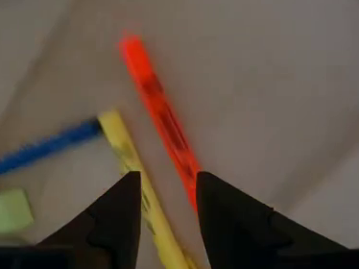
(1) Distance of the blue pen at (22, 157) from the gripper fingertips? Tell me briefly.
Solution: The blue pen at (22, 157) is 7.3 centimeters away.
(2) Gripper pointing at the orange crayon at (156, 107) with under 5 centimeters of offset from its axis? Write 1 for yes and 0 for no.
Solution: 1
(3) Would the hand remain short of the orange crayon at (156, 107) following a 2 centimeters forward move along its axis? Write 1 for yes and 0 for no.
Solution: 1
